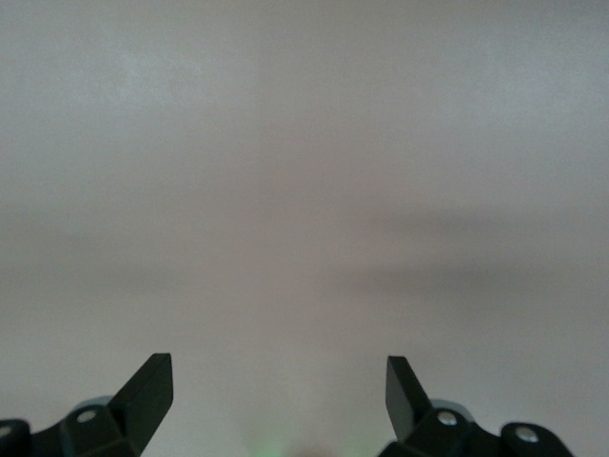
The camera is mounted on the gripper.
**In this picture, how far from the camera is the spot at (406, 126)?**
49.0 cm or so.

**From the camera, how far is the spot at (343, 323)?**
The camera is 56.3 cm from the spot at (343, 323).

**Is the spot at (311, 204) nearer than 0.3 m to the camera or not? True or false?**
False

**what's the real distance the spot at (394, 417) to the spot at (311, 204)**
Just about 39.9 cm.

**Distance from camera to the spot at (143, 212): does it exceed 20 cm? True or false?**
True

